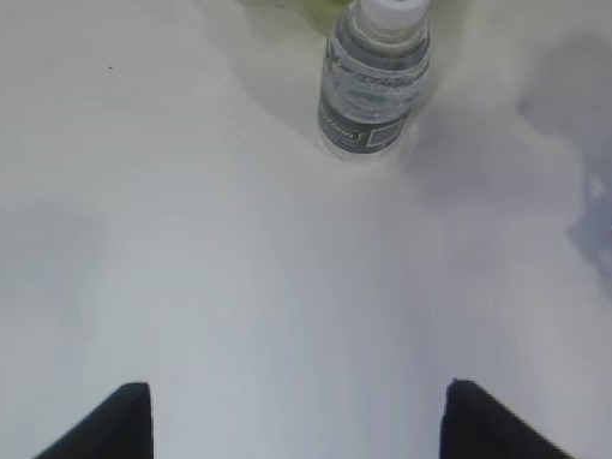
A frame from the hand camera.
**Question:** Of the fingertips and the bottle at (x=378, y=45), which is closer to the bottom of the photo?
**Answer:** The fingertips.

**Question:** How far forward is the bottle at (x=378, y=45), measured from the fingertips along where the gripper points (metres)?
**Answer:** Approximately 0.210 metres.

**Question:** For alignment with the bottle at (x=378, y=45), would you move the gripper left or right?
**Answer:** Right.

